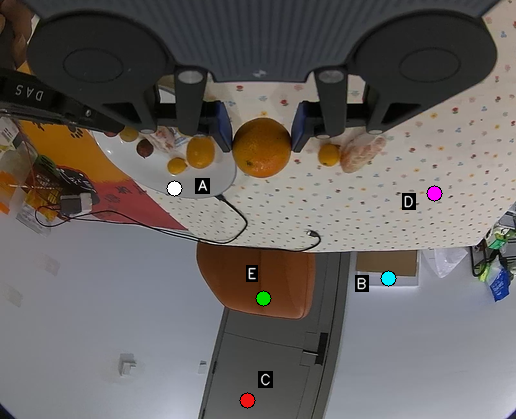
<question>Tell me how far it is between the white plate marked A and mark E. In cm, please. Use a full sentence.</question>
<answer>The straight-line distance between the white plate marked A and mark E is 50.7 cm.</answer>
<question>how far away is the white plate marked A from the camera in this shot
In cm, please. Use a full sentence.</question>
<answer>In camera coordinates, the white plate marked A has a depth of 34.9 cm.</answer>
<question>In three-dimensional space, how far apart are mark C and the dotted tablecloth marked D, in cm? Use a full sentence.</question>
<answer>A string stretched from mark C to the dotted tablecloth marked D would measure 176.1 cm.</answer>
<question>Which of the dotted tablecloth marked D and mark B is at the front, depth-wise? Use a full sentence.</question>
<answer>Of the dotted tablecloth marked D and mark B, the camera is closer to the dotted tablecloth marked D.</answer>
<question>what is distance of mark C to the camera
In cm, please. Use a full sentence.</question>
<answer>The picture puts mark C at a depth of 127.1 cm.</answer>
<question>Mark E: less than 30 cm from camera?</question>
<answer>No</answer>
